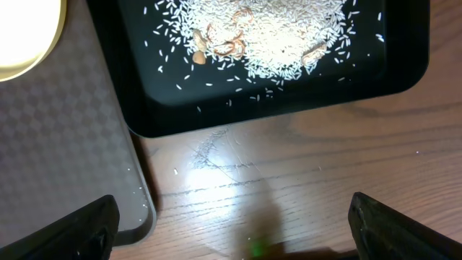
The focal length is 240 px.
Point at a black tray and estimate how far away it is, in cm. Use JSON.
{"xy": [115, 79], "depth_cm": 22.3}
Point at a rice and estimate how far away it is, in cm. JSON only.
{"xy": [274, 36], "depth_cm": 22.8}
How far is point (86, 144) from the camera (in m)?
0.272
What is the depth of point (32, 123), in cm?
26.8
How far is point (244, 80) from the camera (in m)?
0.244
